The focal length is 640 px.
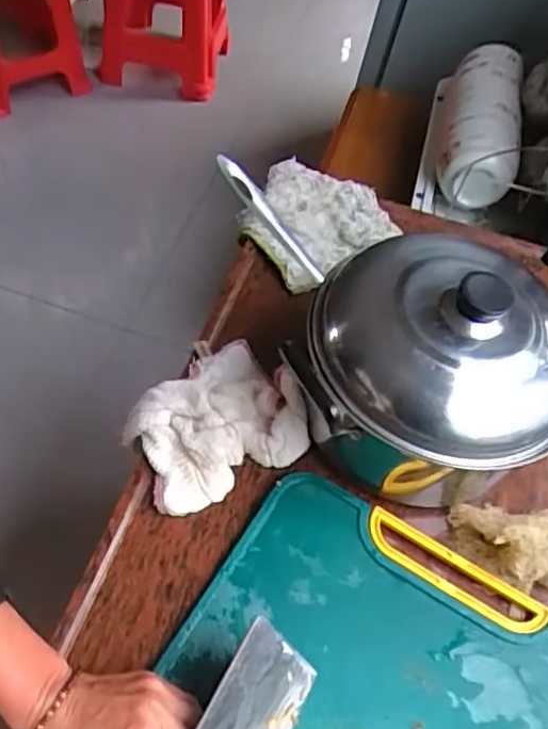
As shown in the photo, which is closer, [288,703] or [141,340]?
[288,703]

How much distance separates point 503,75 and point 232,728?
1.162 m

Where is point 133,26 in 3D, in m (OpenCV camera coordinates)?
(-0.501, -1.193, 2.311)

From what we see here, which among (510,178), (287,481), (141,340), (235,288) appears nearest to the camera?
(287,481)

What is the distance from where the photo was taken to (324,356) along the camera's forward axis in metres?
0.488

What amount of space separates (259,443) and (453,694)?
0.754 feet

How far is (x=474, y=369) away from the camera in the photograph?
1.500 feet

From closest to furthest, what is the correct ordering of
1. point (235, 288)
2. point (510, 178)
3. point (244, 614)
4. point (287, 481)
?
point (244, 614) < point (287, 481) < point (235, 288) < point (510, 178)

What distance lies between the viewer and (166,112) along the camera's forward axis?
2249 mm

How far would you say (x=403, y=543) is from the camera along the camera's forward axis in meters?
0.511

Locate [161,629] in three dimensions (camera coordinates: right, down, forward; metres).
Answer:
(-0.081, 0.192, 0.448)

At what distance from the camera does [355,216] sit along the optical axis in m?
0.700

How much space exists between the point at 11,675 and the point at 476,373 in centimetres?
35.9

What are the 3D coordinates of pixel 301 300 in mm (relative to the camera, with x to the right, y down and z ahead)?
(25, -63, 642)

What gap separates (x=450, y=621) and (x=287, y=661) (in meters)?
0.134

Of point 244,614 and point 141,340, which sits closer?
point 244,614

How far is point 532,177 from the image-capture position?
107.5 cm

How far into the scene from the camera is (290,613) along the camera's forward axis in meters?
0.462

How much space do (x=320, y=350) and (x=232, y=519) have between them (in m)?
0.152

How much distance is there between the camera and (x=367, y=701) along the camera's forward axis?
0.437m

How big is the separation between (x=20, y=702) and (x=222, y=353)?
32.7cm

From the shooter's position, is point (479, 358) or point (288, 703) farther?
point (479, 358)

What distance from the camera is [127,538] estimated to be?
0.485 metres
